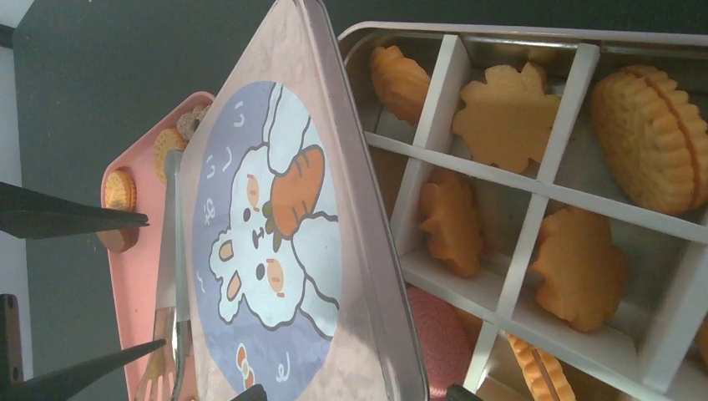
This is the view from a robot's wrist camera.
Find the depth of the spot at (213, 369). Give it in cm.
20.7 cm
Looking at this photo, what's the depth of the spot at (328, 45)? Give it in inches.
5.1 in
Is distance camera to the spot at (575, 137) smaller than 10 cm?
no
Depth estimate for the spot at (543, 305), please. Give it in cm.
12.4 cm
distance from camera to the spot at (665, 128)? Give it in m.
0.096 m
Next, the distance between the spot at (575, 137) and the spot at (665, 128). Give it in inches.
1.9 in
